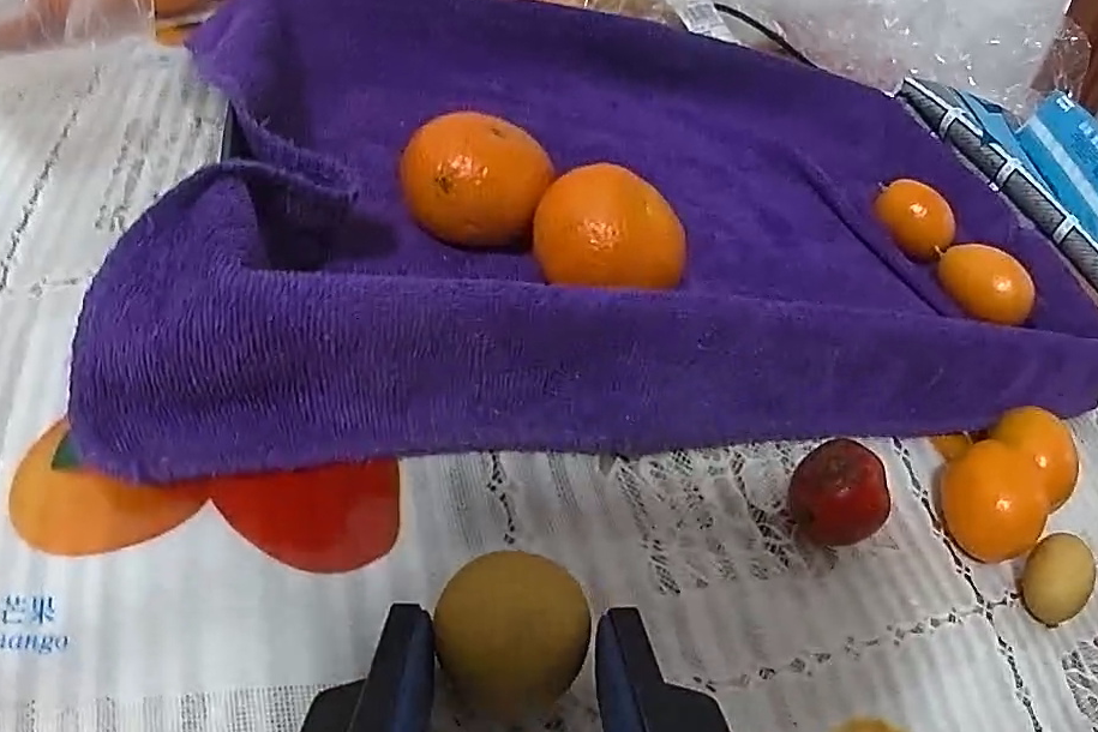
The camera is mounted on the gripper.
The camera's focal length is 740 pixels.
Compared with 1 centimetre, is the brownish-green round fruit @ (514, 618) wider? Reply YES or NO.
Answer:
YES
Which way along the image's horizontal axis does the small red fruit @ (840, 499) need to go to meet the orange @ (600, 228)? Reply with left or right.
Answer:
left
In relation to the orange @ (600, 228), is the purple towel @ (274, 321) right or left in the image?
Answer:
left
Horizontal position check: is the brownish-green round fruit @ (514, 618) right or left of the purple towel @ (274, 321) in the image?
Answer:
right
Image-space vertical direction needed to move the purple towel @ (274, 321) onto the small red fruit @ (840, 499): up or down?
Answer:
down
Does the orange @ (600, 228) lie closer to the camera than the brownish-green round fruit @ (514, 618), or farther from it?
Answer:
farther
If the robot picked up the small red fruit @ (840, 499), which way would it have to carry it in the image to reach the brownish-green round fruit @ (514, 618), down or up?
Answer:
down
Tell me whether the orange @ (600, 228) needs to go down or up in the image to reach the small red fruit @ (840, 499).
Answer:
down
